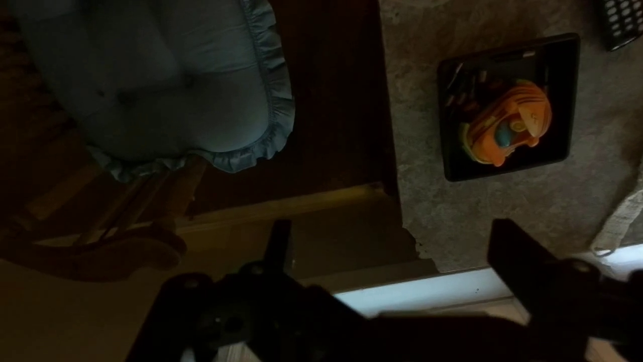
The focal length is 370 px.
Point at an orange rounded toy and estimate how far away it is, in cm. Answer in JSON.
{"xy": [510, 120], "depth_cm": 48.1}
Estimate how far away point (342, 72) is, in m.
1.08
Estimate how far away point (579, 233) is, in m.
0.64
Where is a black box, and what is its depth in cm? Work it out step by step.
Position in the image: (560, 146)
Edges: (439, 121), (576, 95)
Span in the image = √((576 - 439)² + (121 - 95)²) = 139 px
Actual span ≈ 18.2 cm
Distance from the camera = focal length · actual span / span in the image = 370 · 18.2 / 139 = 48.4 cm
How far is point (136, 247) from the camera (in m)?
0.48
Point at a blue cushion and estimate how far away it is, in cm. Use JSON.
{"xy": [186, 81], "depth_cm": 63.1}
